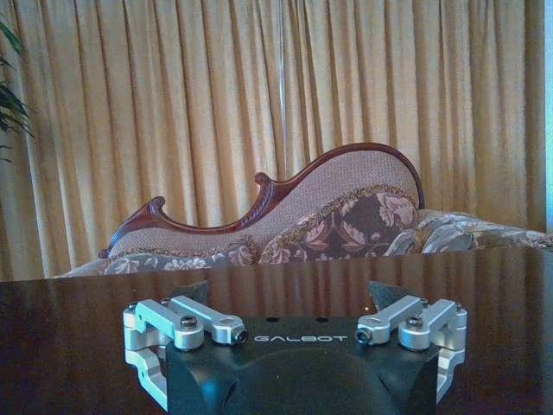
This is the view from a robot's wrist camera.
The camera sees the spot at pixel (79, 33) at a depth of 87 in.
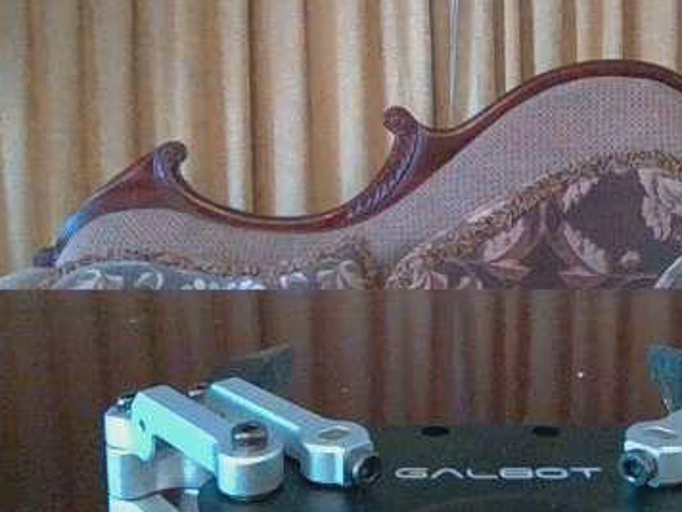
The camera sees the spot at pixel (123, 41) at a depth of 94 in.
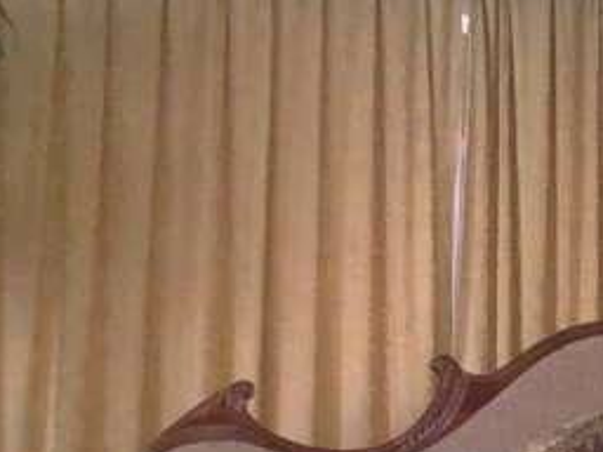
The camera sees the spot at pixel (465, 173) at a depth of 123 in.
